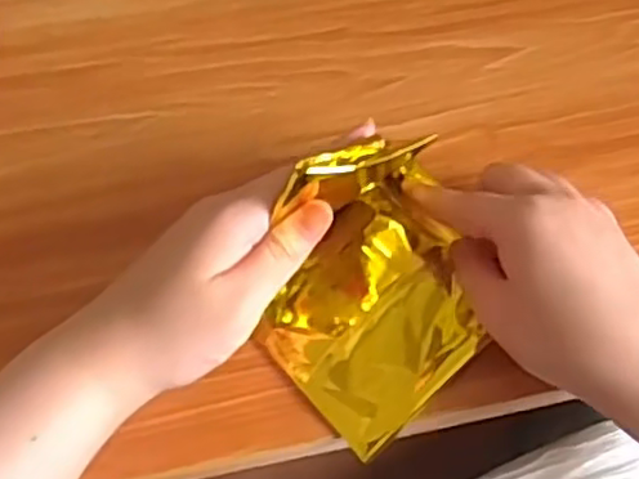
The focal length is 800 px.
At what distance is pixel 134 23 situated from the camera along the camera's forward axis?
492mm

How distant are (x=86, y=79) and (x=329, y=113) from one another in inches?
5.53

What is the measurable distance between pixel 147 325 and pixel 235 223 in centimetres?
5.3

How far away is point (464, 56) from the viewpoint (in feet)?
1.522

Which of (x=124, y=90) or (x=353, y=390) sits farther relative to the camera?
(x=124, y=90)

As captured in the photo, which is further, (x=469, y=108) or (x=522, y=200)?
(x=469, y=108)

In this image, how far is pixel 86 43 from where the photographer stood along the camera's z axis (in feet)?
1.592

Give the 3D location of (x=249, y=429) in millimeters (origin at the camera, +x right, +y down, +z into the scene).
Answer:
(-31, 86, 391)

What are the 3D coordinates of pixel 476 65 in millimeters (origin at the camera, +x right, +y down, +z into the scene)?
(93, -103, 461)

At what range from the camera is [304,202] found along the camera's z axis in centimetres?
35.9

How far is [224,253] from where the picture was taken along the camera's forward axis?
0.350 m

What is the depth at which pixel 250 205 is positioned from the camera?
356 mm

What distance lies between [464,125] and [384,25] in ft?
0.286

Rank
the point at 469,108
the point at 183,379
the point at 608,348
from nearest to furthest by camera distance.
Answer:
the point at 608,348 → the point at 183,379 → the point at 469,108

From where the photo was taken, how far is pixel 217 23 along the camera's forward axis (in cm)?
48.8

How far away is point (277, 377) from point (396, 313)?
6.3cm

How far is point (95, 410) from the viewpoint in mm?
350

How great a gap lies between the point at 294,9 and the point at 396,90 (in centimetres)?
8.6

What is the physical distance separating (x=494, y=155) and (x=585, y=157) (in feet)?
0.167

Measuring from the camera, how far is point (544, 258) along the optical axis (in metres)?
0.335

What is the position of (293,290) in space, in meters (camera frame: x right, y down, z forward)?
(-0.013, 0.026, 0.443)

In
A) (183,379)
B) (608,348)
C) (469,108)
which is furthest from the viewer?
(469,108)
